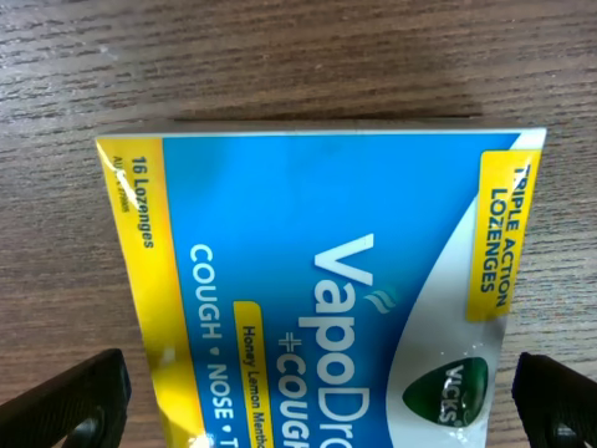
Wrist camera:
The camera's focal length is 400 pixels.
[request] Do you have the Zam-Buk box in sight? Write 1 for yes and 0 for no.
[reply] 0
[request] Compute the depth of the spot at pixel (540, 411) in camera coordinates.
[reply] 8.1 centimeters.
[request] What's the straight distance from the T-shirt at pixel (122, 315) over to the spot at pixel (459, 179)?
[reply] The camera can't see the T-shirt from here.
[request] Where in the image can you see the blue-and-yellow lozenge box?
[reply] (325, 312)
